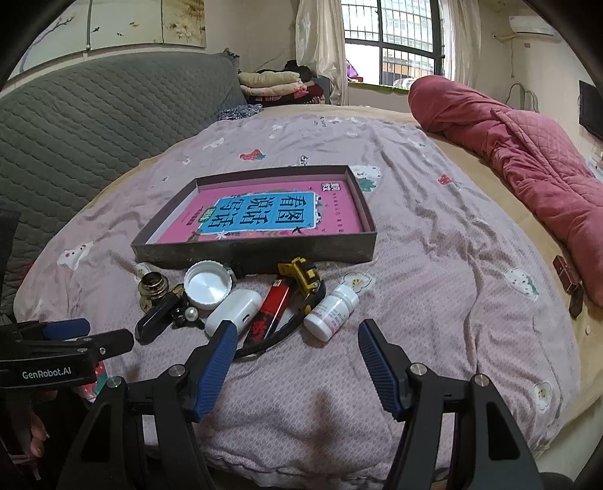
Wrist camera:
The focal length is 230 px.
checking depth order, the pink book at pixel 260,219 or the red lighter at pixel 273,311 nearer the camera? The red lighter.
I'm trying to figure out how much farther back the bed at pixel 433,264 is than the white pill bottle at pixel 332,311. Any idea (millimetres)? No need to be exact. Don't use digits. Sixty millimetres.
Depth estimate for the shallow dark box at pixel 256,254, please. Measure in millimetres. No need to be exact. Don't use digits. Two hundred forty-one millimetres.
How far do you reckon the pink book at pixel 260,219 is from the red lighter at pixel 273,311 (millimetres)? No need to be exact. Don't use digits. One hundred fifty-four millimetres.
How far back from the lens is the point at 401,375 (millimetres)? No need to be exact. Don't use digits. Seventy-three millimetres.
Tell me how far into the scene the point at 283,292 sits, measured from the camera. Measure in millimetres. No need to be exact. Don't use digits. Two hundred twenty millimetres.
